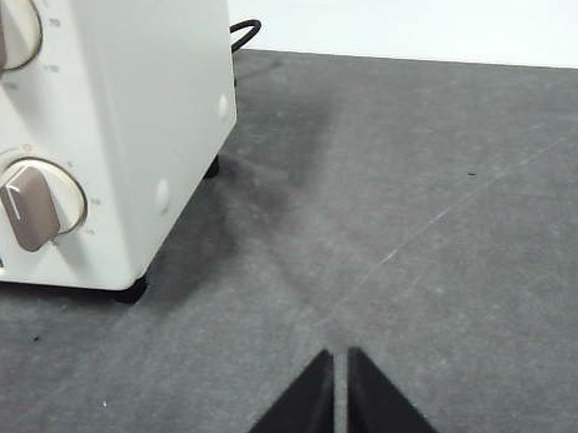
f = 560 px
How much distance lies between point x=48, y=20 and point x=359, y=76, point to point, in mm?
Approx. 449 millimeters.
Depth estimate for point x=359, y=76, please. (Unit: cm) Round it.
Approx. 62 centimeters.
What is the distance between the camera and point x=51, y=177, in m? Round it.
Approx. 0.25 meters.
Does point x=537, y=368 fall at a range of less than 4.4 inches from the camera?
No.
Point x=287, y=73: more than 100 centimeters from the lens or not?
No.
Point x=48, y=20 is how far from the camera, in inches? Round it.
Approx. 8 inches.
